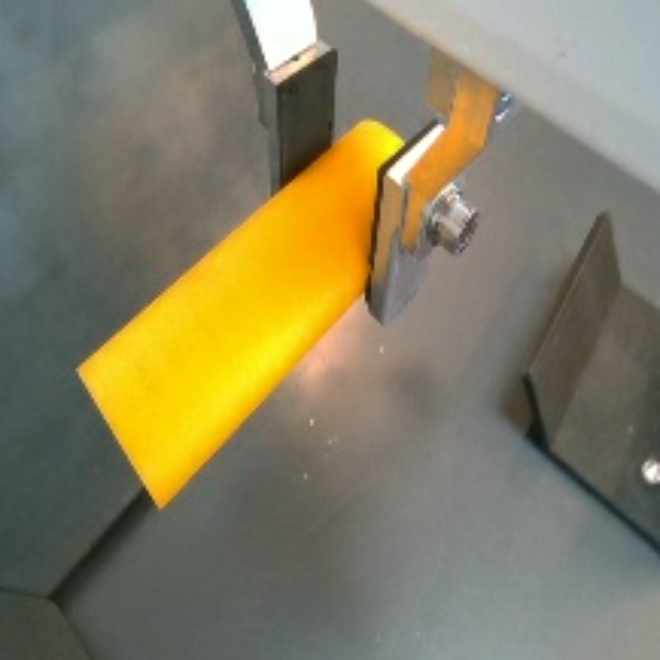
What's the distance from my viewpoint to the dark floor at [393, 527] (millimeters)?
237 millimeters or so.

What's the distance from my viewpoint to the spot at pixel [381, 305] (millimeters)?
138 millimeters or so.

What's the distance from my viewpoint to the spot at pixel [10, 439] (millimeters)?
194 millimeters or so.

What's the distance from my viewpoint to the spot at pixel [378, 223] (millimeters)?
125 millimeters or so.

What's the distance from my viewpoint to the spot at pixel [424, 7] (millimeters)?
73 millimeters or so.

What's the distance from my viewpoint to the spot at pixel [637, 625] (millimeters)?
226 millimeters or so.

